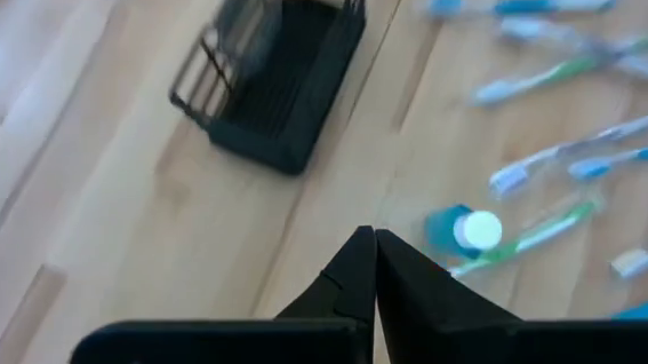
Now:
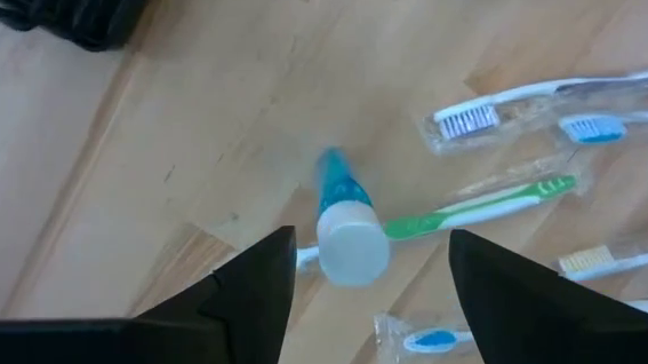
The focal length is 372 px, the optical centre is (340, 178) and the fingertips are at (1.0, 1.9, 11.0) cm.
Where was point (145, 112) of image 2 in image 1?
[318, 211]
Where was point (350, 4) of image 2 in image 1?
[422, 130]
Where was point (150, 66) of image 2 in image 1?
[315, 188]
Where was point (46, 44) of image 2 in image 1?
[258, 182]
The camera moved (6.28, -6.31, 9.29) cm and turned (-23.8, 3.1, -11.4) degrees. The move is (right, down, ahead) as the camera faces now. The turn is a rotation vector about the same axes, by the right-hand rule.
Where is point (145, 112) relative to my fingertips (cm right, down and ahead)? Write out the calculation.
In image 1: (318, 211)
Lens distortion: small
With the camera's turn undone = (318, 211) rotated by (23.8, -3.1, 11.4) degrees = (305, 45)
Shift in x = 305 - 145 = 160 px
Pixels from centre = 305 - 340 = -35 px
Depth = (focal length * move right - pixels from centre * move ahead) / shift = (372 * 6.28 - (-35) * 9.29) / 160 = (2336.16 - (-325.15)) / 160 = 2661.31 / 160 = 16.6 cm
Right of the camera = (x - centre x) * depth / focal length = (145 - 340) * 16.6 / 372 = -8.7 cm
Down from the camera = (y - centre y) * depth / focal length = (112 - 178) * 16.6 / 372 = -2.9 cm
From the fingertips = (right, down, depth) - fingertips = (-8.7, -2.9, 16.6) - (1.0, 1.9, 11.0) = (-9.7, -4.8, 5.6) cm
Between the fingers? no
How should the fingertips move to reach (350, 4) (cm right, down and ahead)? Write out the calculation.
In image 1: (422, 130)
Lens distortion: small
With the camera's turn undone = (422, 130) rotated by (23.8, -3.1, 11.4) degrees = (437, -25)
Shift in x = 437 - 350 = 87 px
Pixels from centre = 437 - 340 = 97 px
Depth = (focal length * move right - pixels from centre * move ahead) / shift = (372 * 6.28 - 97 * 9.29) / 87 = (2336.16 - 901.13) / 87 = 1435.03 / 87 = 16.5 cm
Right of the camera = (x - centre x) * depth / focal length = (350 - 340) * 16.5 / 372 = 0.4 cm
Down from the camera = (y - centre y) * depth / focal length = (4 - 178) * 16.5 / 372 = -7.7 cm
From the fingertips = (right, down, depth) - fingertips = (0.4, -7.7, 16.5) - (1.0, 1.9, 11.0) = (-0.6, -9.6, 5.5) cm
Between the fingers? no
